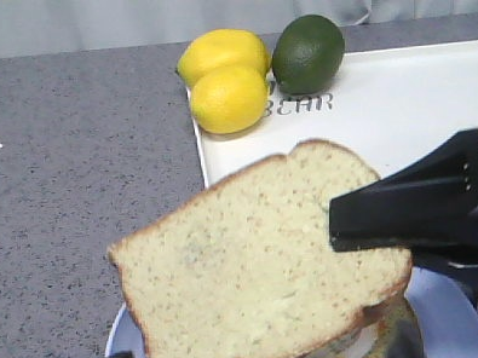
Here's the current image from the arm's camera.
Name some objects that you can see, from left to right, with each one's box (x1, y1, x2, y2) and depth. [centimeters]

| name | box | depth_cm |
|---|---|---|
| yellow lemon | [177, 29, 271, 87] | 55.3 |
| yellow lemon | [190, 64, 267, 134] | 51.7 |
| green avocado | [272, 15, 345, 96] | 56.0 |

